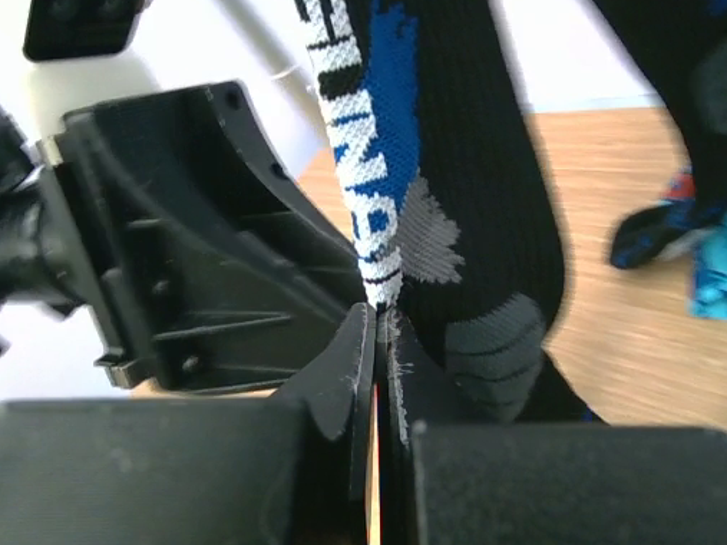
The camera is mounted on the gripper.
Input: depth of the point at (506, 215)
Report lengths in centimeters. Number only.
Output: 15.0
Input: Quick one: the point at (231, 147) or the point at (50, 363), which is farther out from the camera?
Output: point at (50, 363)
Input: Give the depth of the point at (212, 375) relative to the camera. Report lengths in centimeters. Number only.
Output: 19.5
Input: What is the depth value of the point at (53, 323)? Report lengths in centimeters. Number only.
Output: 78.6
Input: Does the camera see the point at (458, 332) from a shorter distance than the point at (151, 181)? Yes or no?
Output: Yes.
